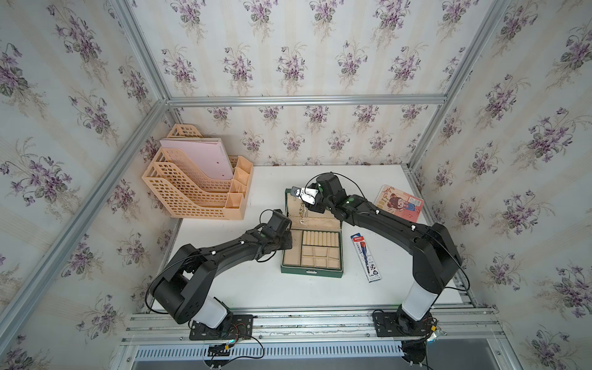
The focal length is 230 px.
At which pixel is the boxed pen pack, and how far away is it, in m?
(372, 274), 0.850 m
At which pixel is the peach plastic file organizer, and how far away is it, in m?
(174, 180), 0.953 m
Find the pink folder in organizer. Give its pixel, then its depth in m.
(212, 162), 0.970 m
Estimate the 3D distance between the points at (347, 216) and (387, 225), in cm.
12.0
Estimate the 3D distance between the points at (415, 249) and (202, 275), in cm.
43.1
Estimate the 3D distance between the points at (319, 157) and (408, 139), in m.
0.47
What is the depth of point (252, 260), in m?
0.62
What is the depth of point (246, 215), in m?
1.04
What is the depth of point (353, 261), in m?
0.90
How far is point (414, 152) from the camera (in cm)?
121.0
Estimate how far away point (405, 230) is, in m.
0.51
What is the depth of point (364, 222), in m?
0.59
